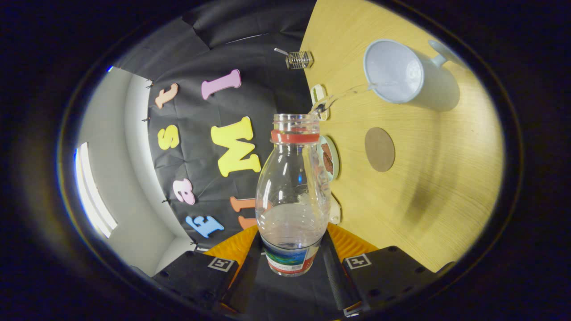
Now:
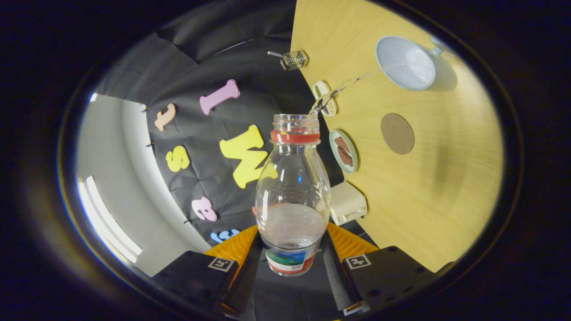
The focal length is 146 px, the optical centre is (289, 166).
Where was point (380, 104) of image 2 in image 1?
[369, 117]
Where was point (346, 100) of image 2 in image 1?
[338, 107]
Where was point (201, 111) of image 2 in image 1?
[201, 95]
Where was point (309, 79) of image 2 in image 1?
[310, 81]
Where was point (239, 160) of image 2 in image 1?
[226, 149]
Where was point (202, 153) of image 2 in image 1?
[193, 135]
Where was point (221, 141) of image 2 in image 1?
[213, 127]
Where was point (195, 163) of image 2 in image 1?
[184, 144]
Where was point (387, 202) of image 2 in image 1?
[358, 215]
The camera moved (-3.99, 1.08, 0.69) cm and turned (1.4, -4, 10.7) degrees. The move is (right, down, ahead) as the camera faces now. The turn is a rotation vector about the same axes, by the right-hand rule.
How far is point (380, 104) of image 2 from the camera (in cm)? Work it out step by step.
Match in image 1: (369, 117)
Lens distortion: too large to triangulate
Estimated depth ≈ 27.6 cm
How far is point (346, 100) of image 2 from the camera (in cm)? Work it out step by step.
Match in image 1: (338, 107)
Lens distortion: too large to triangulate
Estimated depth ≈ 41.7 cm
